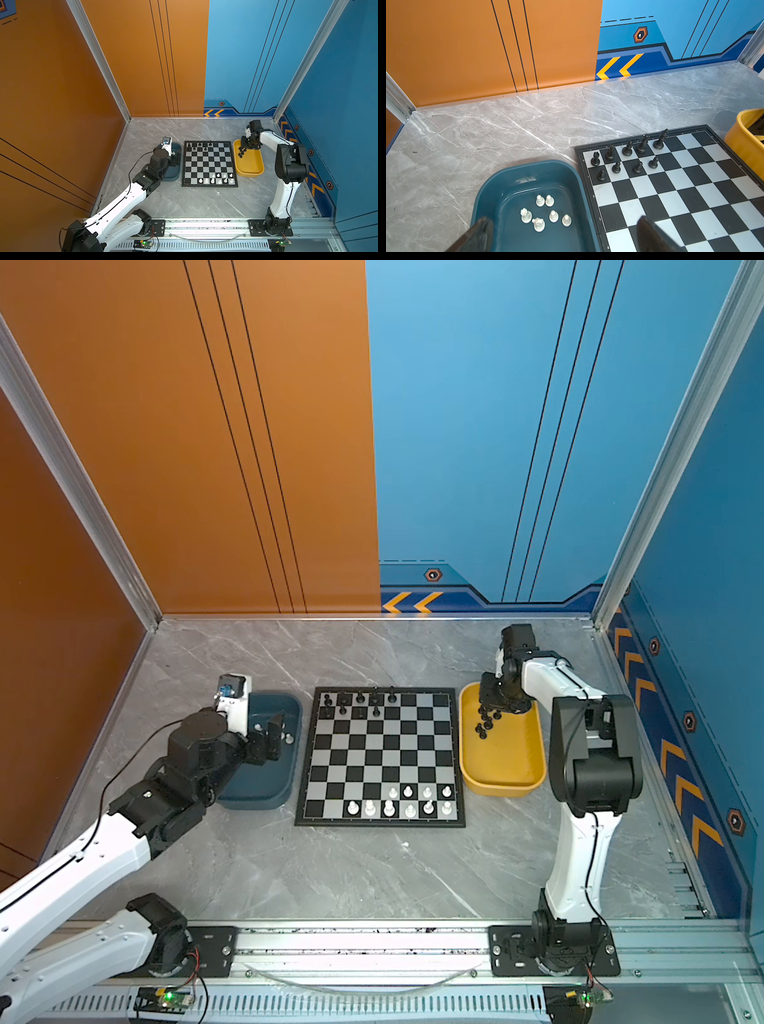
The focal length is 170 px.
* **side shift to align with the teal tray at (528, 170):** 6 cm to the left
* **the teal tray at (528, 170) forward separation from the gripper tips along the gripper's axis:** 17 cm
